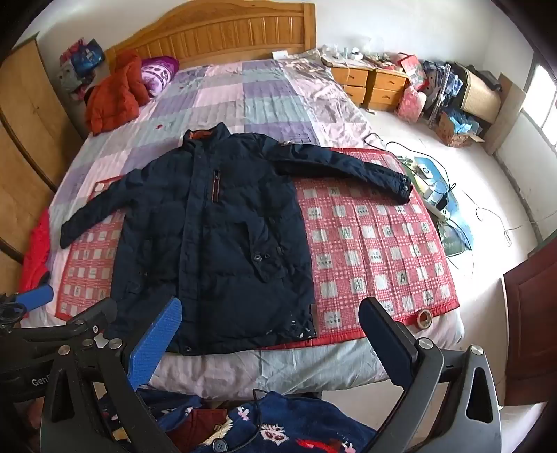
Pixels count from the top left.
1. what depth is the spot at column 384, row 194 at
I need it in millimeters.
682
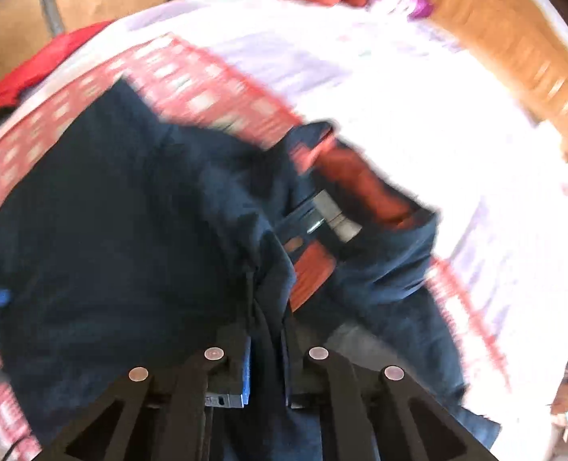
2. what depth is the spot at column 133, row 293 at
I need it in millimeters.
152
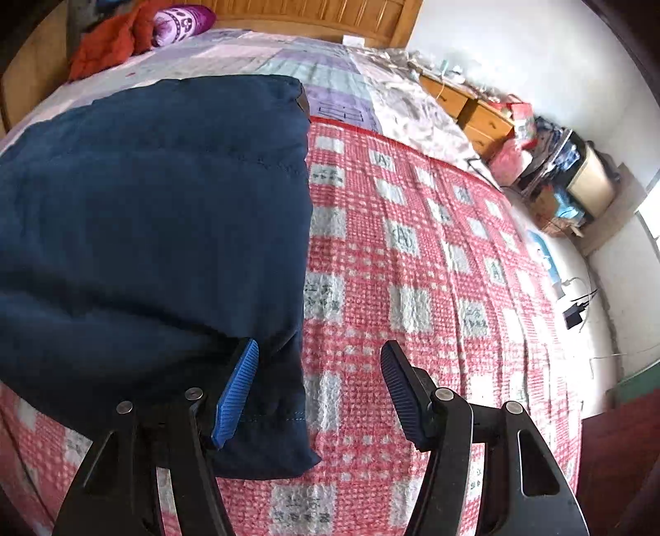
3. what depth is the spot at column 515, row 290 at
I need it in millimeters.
272
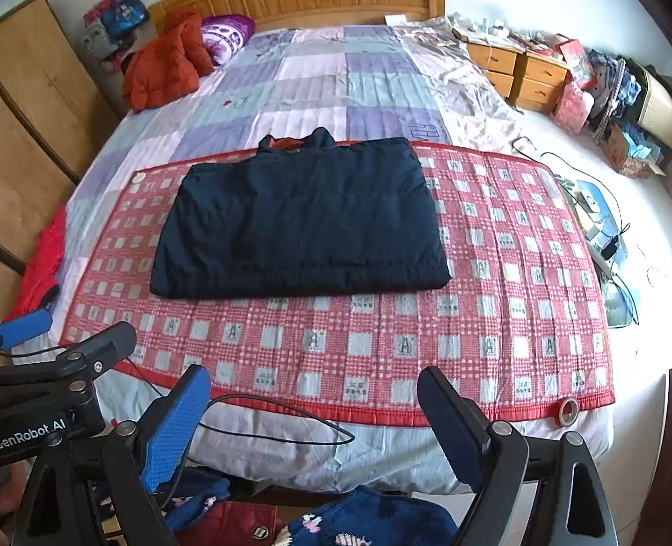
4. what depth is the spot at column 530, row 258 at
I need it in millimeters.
536
